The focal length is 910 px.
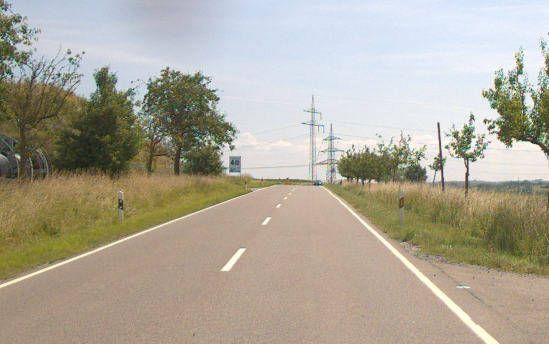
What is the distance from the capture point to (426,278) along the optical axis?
1322 centimetres

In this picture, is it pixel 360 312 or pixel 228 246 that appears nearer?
pixel 360 312

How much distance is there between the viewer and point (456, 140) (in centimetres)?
3142

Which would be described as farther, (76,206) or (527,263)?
(76,206)

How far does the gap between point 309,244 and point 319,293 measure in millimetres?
7863

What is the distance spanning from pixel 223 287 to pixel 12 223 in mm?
9372

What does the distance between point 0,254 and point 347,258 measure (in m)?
6.91

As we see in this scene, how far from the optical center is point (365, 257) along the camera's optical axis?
16.5 metres

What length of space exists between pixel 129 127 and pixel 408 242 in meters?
21.4

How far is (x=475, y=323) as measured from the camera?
9321 mm

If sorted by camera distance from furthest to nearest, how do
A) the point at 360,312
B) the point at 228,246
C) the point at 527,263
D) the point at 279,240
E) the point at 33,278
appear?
the point at 279,240 → the point at 228,246 → the point at 527,263 → the point at 33,278 → the point at 360,312

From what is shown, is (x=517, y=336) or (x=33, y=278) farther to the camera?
(x=33, y=278)

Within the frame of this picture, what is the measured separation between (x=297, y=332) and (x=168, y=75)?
55915mm

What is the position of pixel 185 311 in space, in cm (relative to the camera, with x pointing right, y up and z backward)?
(-98, -146, -1015)

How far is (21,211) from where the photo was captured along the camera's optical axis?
1984cm

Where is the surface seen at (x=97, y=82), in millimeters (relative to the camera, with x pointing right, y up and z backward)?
(-7611, 3693, -39951)

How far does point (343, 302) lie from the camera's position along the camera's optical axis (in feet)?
35.4

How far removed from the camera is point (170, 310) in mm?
10274

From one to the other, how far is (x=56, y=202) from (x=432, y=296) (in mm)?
15749

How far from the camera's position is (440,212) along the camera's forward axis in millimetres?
29450

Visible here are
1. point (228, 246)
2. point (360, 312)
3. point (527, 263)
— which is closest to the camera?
point (360, 312)

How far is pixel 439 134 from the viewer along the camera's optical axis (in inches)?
1430

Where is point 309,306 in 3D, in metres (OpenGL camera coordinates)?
(0.41, -1.47, -10.49)
